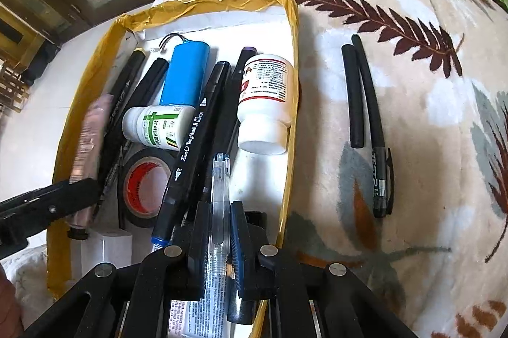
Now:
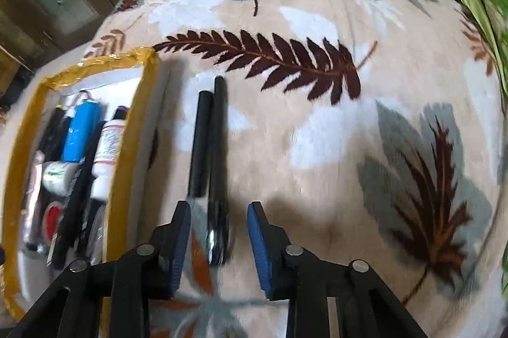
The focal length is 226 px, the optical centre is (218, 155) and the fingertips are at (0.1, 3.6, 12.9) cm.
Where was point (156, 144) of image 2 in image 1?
[300, 91]
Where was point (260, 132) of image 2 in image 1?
[400, 91]
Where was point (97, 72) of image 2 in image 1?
[205, 11]
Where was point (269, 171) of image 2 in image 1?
[414, 125]
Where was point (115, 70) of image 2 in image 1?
[231, 12]
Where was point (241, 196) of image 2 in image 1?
[395, 148]
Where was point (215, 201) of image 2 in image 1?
[381, 149]
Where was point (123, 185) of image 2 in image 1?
[295, 126]
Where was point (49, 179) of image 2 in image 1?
[150, 125]
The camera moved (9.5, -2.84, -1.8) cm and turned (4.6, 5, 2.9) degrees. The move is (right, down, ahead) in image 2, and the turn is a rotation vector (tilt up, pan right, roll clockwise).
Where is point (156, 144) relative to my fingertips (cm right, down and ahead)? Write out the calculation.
Same point in image 1: (300, 91)
Lens distortion: small
With the camera's turn undone = (300, 91) rotated by (-4.6, -5, -2.9) degrees = (274, 108)
Parallax in x = 274 - 156 = 118 px
Pixels from centre = 274 - 218 = 56 px
Depth = (focal length * move right - pixels from centre * move ahead) / parallax = (226 * 9.5 - 56 * (-1.8)) / 118 = (2147 - (-100.8)) / 118 = 2247.8 / 118 = 19.0 cm
Right of the camera: about -5.4 cm
Down from the camera: about -1.0 cm
From the fingertips = (right, down, depth) - fingertips = (-5.4, -1.0, 19.0) - (0.1, 3.6, 12.9) = (-5.5, -4.6, 6.1) cm
Between the fingers? no
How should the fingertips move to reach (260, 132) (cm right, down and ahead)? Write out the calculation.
Same point in image 1: (400, 91)
Lens distortion: too large to triangulate
Estimated depth: about 15.6 cm
Right of the camera = (x - centre x) * depth / focal length = (260 - 218) * 15.6 / 226 = 2.9 cm
Down from the camera = (y - centre y) * depth / focal length = (132 - 155) * 15.6 / 226 = -1.6 cm
From the fingertips = (right, down, depth) - fingertips = (2.9, -1.6, 15.6) - (0.1, 3.6, 12.9) = (2.8, -5.2, 2.7) cm
Between the fingers? no
